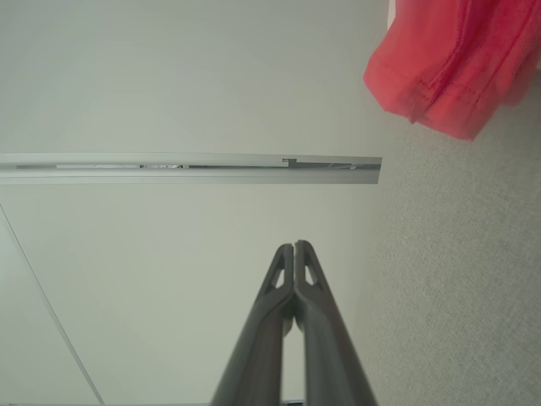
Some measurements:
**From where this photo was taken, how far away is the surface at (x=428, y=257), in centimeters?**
22.4 centimeters.

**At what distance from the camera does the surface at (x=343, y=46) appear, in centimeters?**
59.7 centimeters.

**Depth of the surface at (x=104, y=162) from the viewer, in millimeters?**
729 millimeters.

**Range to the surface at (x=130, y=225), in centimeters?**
77.8 centimeters.

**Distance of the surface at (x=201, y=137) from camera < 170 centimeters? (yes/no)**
Yes.

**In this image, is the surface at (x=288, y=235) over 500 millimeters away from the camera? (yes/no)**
Yes.

